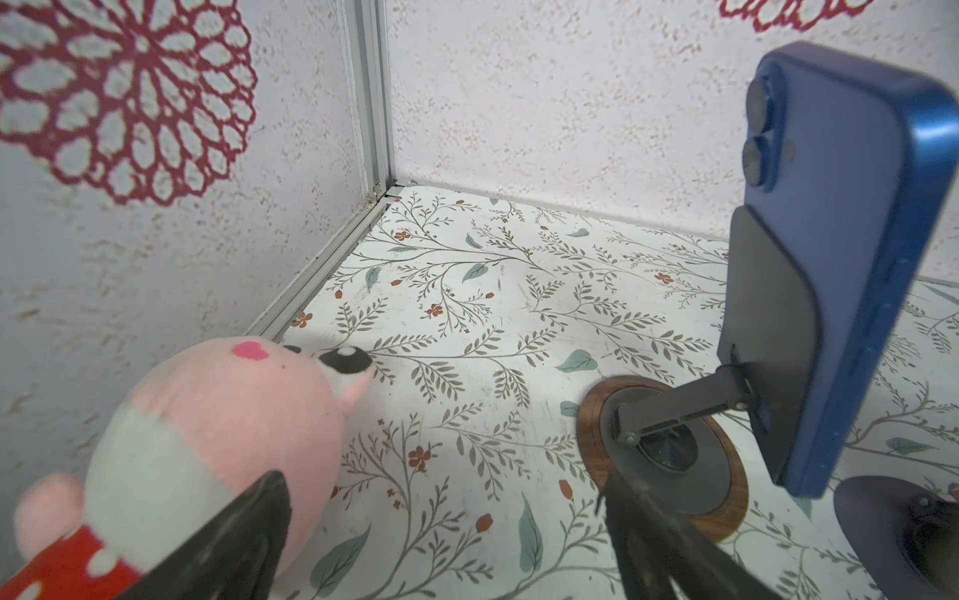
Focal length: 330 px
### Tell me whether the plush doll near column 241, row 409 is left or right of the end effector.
Left.

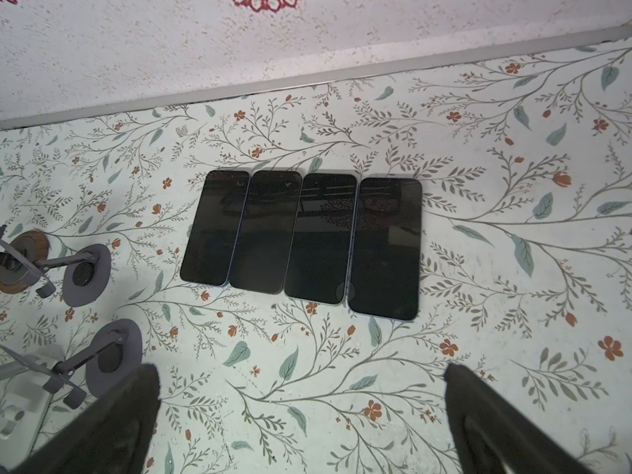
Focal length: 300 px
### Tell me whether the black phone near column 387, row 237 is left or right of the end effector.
Right.

